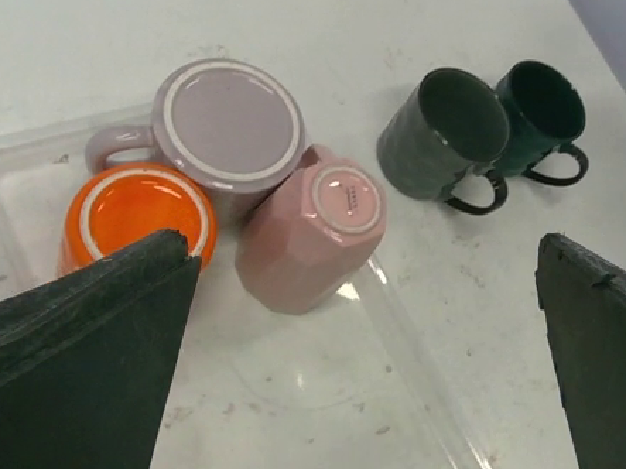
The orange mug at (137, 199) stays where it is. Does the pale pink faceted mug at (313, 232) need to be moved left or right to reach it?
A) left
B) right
A
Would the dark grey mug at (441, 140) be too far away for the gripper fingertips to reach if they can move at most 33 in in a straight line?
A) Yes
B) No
B
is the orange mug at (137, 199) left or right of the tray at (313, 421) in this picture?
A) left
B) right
A
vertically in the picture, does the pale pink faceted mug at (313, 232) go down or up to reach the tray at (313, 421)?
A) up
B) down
B
